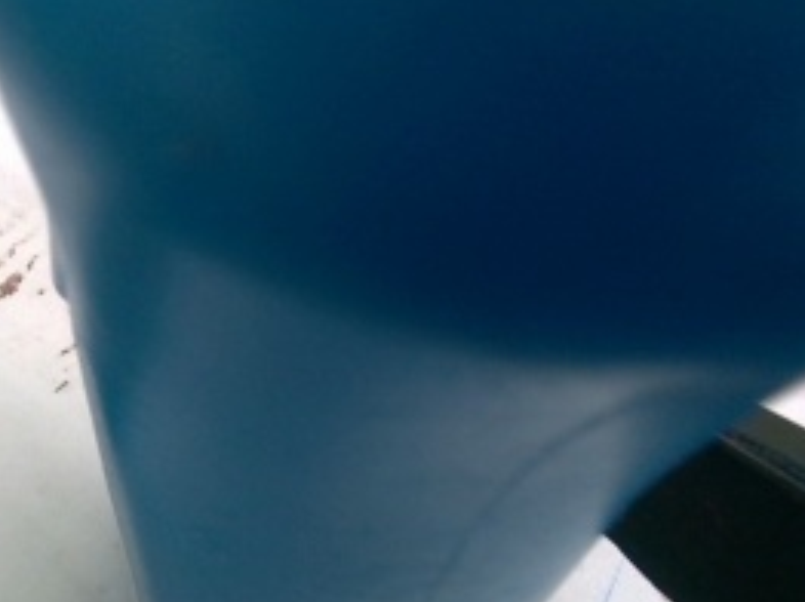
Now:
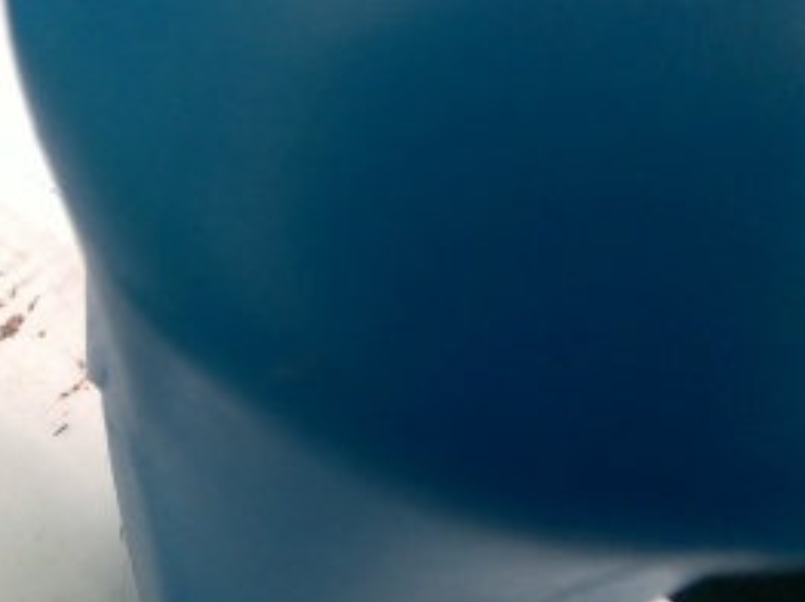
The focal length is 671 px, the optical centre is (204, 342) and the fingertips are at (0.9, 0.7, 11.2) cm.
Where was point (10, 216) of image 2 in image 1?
[8, 175]
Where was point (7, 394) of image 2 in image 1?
[7, 352]
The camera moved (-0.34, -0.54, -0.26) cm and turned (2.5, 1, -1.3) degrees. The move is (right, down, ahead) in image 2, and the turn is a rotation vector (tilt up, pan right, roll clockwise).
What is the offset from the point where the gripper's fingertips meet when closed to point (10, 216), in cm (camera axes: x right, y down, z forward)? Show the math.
In image 1: (8, 175)
Lens distortion: small
Corrected for the turn = (8, 175) rotated by (-2.5, -1, 1.3) degrees = (1, 201)
Disparity in y = 201 − 216 = -15 px
Pixels from centre = 201 − 342 = -141 px
Depth = (focal length × move down − pixels from centre × move ahead) / disparity = (671 × (-0.54) − (-141) × (-0.26)) / (-15) = (-362.34 − 36.66) / (-15) = -399 / (-15) = 26.6 cm
Right of the camera = (x − centre x) × depth / focal length = (10 − 204) × 26.6 / 671 = -7.7 cm
Down from the camera = (y − centre y) × depth / focal length = (216 − 342) × 26.6 / 671 = -5.0 cm
Offset = (right, down, depth) − fingertips = (-7.7, -5.0, 26.6) − (0.9, 0.7, 11.2) = (-8.6, -5.7, 15.4) cm
If I closed now, would that point be between the fingertips? no
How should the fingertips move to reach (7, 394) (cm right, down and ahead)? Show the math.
In image 1: (7, 352)
Lens distortion: small
Corrected for the turn = (7, 352) rotated by (-2.5, -1, 1.3) degrees = (-7, 377)
Disparity in y = 377 − 394 = -17 px
Pixels from centre = 377 − 342 = 35 px
Depth = (focal length × move down − pixels from centre × move ahead) / disparity = (671 × (-0.54) − 35 × (-0.26)) / (-17) = (-362.34 − (-9.1)) / (-17) = -353.24 / (-17) = 20.8 cm
Right of the camera = (x − centre x) × depth / focal length = (7 − 204) × 20.8 / 671 = -6.1 cm
Down from the camera = (y − centre y) × depth / focal length = (394 − 342) × 20.8 / 671 = 1.6 cm
Offset = (right, down, depth) − fingertips = (-6.1, 1.6, 20.8) − (0.9, 0.7, 11.2) = (-7.0, 0.9, 9.6) cm
If I closed now, would that point be between the fingertips? no
